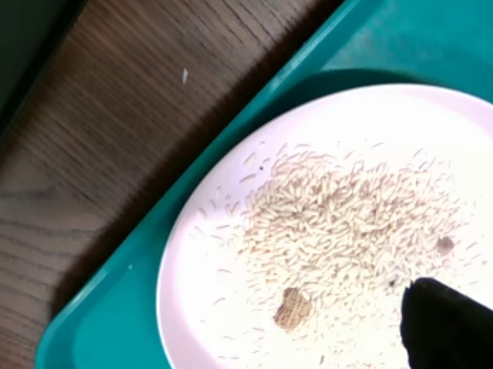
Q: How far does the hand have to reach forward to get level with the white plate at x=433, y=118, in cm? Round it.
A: 11 cm
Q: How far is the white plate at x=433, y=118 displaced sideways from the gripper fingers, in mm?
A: Right by 105 mm
